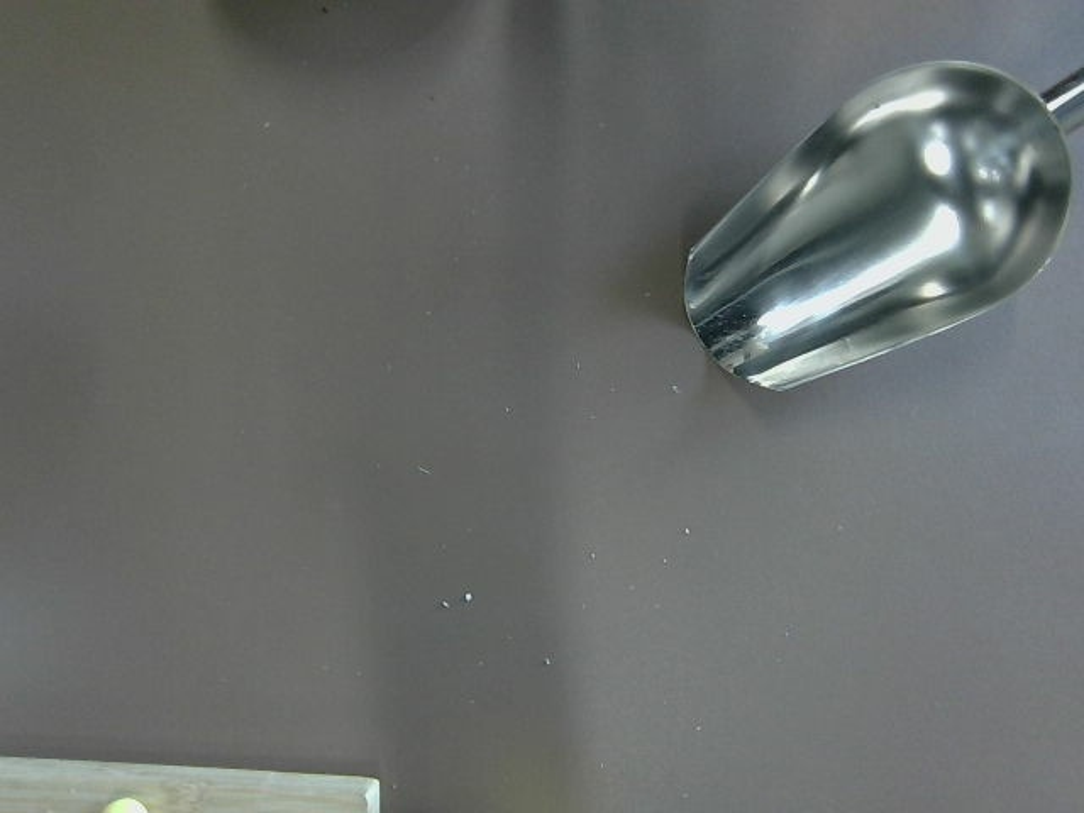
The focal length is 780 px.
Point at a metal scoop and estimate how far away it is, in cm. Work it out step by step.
Pixel: (881, 222)
Opposite edges: (835, 113), (961, 322)
Apparent size = sqrt((961 - 835)^2 + (322 - 113)^2) = 244 px
True size: about 9.5 cm
Distance = focal length * true size / apparent size = 780 * 9.5 / 244 = 30.4 cm
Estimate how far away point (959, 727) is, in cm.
33.5
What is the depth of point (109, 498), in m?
0.370
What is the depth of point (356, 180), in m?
0.358
